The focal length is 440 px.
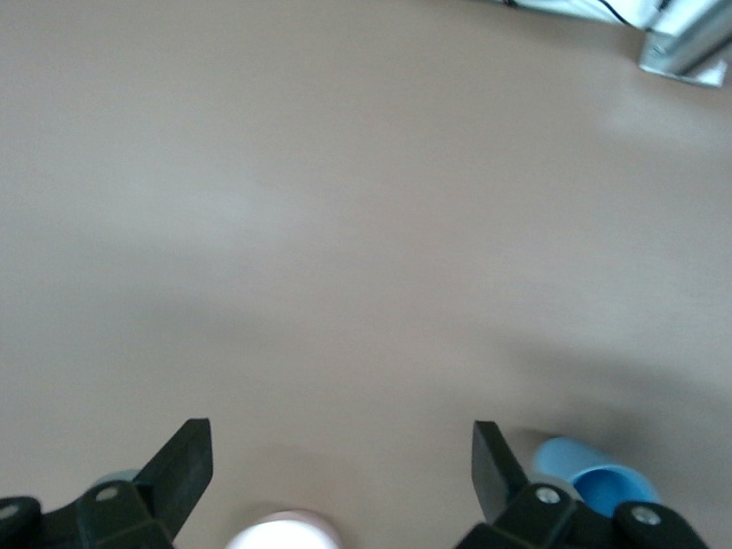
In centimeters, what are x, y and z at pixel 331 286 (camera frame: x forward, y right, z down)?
(48.8, -4.2, 0.8)

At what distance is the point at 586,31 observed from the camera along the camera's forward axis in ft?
1.514

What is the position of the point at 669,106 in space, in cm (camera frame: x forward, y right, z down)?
(45.4, 31.0, -17.8)

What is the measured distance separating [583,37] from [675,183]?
18.0cm

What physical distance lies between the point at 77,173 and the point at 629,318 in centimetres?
63.7

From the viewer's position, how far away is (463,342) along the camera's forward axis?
47.6cm

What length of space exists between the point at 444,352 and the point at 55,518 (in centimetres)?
40.6

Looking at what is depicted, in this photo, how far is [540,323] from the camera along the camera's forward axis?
46.8cm

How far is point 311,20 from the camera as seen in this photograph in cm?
48.8

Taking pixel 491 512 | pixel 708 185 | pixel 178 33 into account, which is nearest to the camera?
pixel 491 512

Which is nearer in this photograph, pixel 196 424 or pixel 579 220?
pixel 196 424

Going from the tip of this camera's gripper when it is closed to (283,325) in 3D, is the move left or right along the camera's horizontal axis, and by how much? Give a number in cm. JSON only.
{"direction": "left", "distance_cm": 8.6}

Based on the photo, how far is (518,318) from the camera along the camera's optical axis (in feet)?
1.543

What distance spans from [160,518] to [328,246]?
0.386 metres

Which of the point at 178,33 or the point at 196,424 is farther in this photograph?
the point at 178,33

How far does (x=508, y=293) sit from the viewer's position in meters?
0.471

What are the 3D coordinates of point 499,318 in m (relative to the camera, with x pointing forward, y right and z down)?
(0.472, 0.138, 0.042)

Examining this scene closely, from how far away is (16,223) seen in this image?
1.707 feet

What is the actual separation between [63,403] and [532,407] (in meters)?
0.535

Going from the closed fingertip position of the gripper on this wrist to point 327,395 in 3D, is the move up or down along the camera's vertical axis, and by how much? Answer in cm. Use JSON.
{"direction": "down", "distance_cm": 6.5}

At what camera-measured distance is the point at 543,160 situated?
0.467 m

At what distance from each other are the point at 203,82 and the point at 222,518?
1.628 ft

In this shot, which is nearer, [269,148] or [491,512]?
[491,512]

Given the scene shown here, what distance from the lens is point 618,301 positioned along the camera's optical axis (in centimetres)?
46.1

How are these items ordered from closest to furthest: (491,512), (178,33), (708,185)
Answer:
1. (491,512)
2. (708,185)
3. (178,33)

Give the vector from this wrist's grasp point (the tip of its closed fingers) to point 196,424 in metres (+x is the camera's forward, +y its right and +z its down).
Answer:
(-0.023, -0.045, -0.015)

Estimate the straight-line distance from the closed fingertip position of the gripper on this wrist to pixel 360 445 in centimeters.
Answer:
34.4
